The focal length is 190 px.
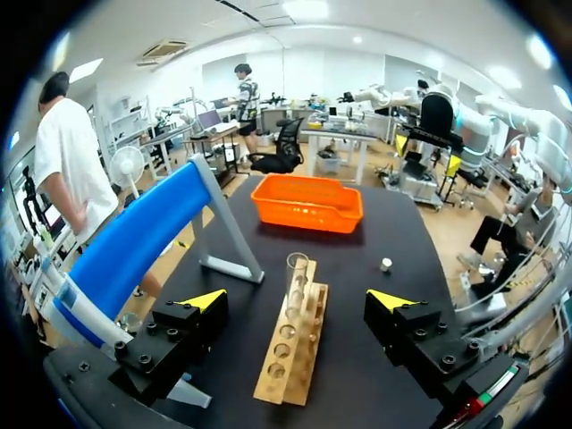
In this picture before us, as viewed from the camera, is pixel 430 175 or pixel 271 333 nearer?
pixel 271 333

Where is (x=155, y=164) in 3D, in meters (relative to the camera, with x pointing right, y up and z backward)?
(-2.870, 1.214, -3.005)

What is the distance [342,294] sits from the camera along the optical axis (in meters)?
0.366

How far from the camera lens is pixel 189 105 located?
2.320 metres

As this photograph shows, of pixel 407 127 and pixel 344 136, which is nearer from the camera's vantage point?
pixel 407 127

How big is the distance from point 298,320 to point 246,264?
0.159 m

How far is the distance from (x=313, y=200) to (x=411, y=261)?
0.352 meters

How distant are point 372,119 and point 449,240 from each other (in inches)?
152.37

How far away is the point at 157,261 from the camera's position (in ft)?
4.577

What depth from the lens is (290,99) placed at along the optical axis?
3778 millimetres

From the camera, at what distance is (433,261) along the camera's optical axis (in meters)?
0.416

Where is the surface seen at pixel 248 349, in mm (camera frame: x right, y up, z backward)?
(-84, -224, -276)

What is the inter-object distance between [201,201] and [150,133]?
513.3 centimetres

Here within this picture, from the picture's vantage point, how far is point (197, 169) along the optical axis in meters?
0.239

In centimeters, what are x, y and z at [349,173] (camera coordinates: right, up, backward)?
(80.2, 73.1, -264.0)

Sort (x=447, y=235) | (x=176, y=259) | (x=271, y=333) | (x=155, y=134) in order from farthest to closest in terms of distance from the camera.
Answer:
1. (x=155, y=134)
2. (x=447, y=235)
3. (x=176, y=259)
4. (x=271, y=333)

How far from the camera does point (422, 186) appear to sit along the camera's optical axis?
5.919 feet

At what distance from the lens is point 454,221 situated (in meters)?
1.760

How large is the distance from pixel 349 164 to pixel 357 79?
2869 mm

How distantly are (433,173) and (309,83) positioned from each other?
3824 mm

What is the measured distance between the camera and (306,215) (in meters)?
0.488

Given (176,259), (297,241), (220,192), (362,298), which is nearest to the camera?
(220,192)
